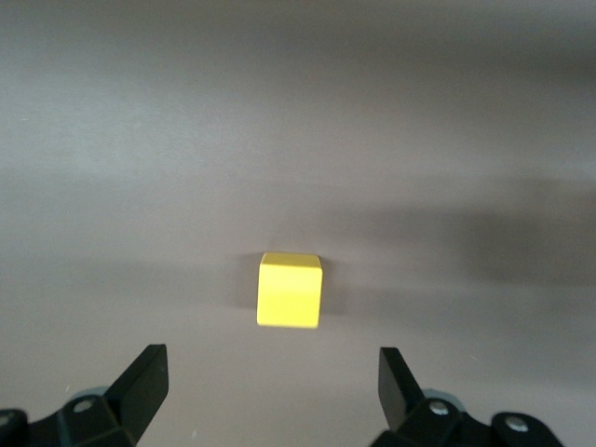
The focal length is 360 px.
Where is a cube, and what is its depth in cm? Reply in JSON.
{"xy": [290, 290], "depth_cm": 28.0}
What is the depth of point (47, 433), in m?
0.100
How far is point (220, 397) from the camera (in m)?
0.344
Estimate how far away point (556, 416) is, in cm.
35.1
